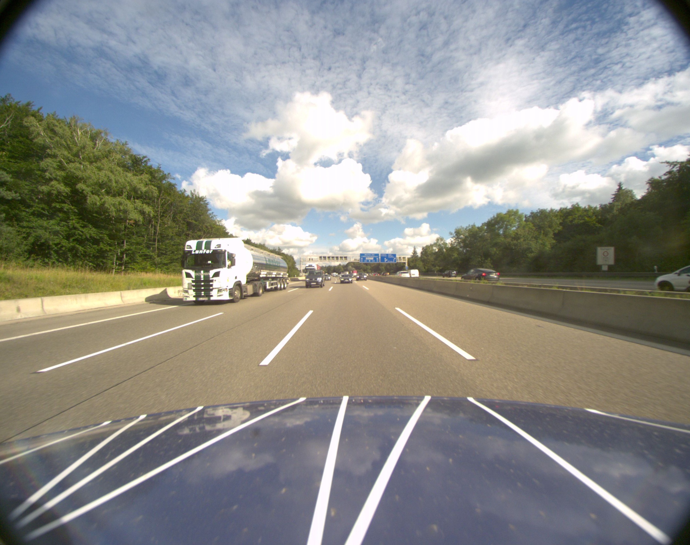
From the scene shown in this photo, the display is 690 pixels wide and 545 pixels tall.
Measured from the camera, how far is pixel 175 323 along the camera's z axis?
8.87m

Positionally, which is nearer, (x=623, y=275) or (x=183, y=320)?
(x=183, y=320)

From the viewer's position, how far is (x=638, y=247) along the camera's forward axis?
88.1 feet

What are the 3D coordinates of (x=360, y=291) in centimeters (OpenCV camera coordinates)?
(119, 139, 2064)

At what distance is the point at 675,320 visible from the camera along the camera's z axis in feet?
15.7

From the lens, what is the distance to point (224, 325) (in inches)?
324

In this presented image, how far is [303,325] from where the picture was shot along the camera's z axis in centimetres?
781

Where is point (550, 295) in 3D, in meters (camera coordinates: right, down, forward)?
(6.53, 0.64, 7.76)

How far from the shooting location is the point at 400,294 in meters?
17.1

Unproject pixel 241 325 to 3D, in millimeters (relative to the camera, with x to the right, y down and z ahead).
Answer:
(-3500, 1685, 8088)

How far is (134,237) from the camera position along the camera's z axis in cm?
3672

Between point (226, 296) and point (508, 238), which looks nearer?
point (226, 296)

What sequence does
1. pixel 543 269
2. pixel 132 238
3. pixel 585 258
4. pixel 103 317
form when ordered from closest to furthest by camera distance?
1. pixel 103 317
2. pixel 585 258
3. pixel 132 238
4. pixel 543 269

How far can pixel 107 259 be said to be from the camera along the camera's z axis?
110 feet

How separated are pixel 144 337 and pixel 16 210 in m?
26.9

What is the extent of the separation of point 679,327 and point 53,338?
15360 mm

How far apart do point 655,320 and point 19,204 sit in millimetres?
37383

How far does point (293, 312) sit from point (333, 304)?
2629 millimetres

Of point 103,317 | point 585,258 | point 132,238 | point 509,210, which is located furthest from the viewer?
point 509,210

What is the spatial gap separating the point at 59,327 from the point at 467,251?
69.3 meters

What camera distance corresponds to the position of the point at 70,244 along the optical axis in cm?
2369

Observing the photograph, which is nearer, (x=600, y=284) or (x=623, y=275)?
(x=600, y=284)

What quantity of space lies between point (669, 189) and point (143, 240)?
77.8m
